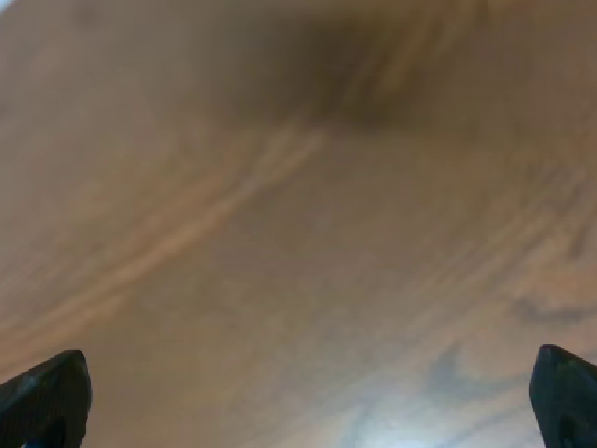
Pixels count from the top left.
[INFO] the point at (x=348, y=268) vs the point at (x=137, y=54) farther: the point at (x=137, y=54)
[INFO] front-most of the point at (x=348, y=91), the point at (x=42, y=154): the point at (x=348, y=91)
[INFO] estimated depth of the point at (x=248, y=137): 37.8 cm
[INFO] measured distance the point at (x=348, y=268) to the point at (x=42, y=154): 31.5 cm
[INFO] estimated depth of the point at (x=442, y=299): 32.1 cm
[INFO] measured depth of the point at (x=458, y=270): 32.1 cm
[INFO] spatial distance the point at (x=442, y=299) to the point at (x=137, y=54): 34.5 cm
